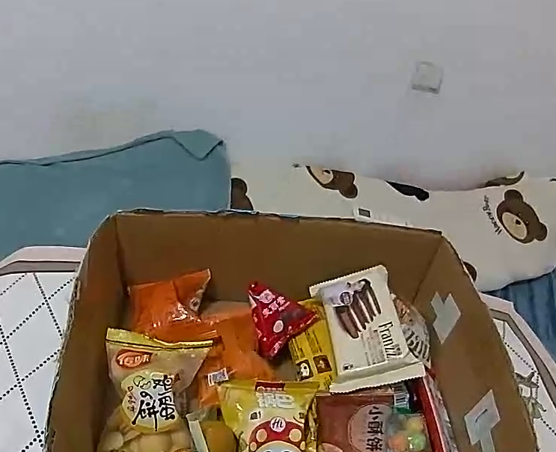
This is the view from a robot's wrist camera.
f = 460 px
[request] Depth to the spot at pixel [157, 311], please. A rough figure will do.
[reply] 39 centimetres.
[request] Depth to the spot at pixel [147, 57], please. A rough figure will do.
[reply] 103 centimetres.
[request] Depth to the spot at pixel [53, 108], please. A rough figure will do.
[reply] 106 centimetres.
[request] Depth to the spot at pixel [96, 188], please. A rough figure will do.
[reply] 109 centimetres.
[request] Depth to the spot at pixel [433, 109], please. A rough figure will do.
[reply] 115 centimetres.
